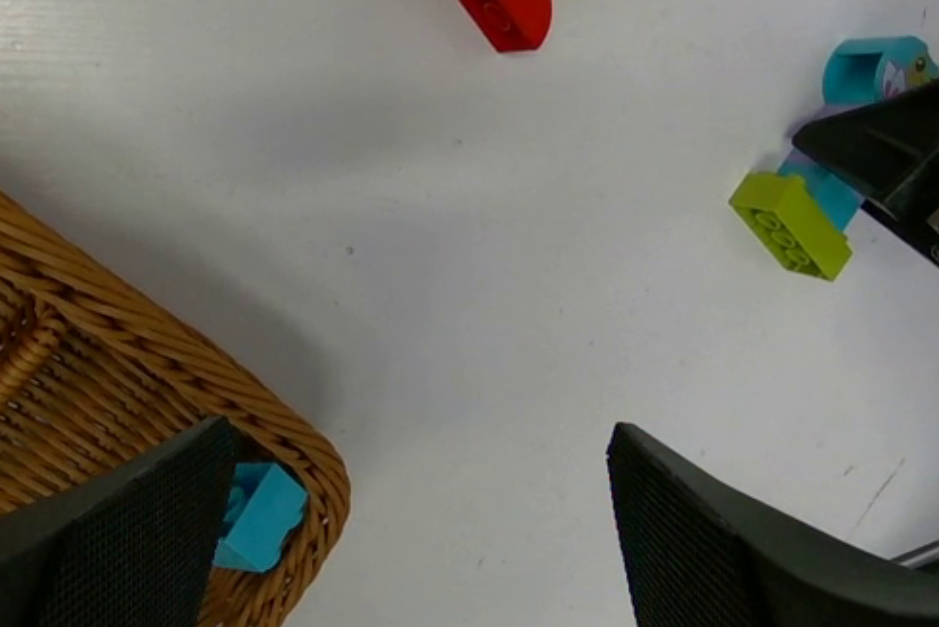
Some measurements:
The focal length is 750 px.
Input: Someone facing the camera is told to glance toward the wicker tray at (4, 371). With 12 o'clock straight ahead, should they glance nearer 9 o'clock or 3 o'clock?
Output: 3 o'clock
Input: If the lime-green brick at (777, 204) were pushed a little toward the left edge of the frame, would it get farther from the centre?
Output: No
